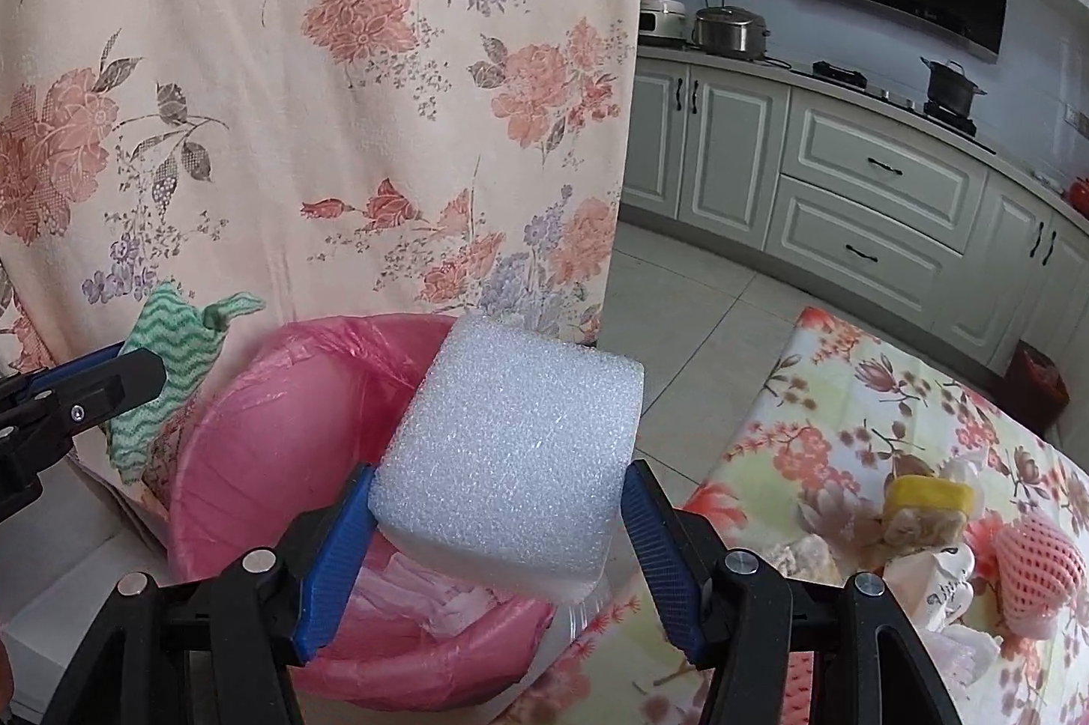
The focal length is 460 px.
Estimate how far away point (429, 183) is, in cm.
35.5
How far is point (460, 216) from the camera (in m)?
0.40
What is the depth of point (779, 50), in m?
1.36
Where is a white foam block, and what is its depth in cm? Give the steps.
Location: (504, 465)
Endpoints: (399, 427), (620, 490)
Size in pixels = sqrt((620 - 399)^2 + (490 - 427)^2) = 230 px
Physical size: about 5.9 cm
Depth = focal length * physical size / size in pixels = 460 * 5.9 / 230 = 11.8 cm
